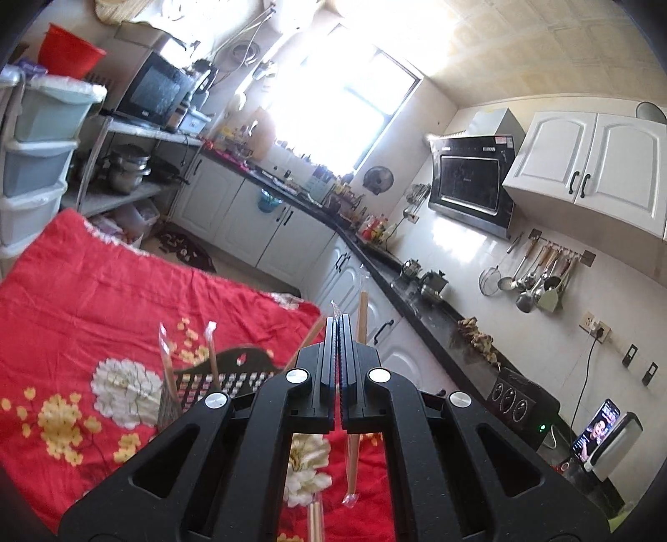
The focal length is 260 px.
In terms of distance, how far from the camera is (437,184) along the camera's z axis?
1.85 meters

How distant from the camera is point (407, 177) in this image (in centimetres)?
251.7

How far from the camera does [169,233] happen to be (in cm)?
171.0

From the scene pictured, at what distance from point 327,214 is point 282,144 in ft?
2.73

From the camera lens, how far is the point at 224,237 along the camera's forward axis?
1891mm

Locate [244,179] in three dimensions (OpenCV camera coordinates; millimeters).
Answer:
(-646, -635, 1739)

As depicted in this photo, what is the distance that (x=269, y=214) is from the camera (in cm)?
187.6

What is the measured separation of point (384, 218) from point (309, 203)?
68.9 cm

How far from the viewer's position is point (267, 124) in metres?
2.04

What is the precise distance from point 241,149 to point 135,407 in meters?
2.21

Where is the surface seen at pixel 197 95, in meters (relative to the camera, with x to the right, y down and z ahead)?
(-0.752, -0.950, 1.050)

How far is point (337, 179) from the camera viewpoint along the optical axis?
7.772 feet

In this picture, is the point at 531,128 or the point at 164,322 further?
the point at 531,128

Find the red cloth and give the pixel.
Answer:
[104, 292]

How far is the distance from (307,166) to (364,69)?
1302 millimetres

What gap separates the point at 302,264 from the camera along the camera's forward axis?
2.10 meters

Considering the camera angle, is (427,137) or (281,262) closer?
(281,262)

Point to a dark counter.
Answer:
(438,317)

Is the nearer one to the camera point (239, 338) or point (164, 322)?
point (164, 322)

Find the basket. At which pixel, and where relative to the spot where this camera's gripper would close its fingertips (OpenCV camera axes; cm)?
(217, 380), offset (-12.2, 8.6, 10.3)
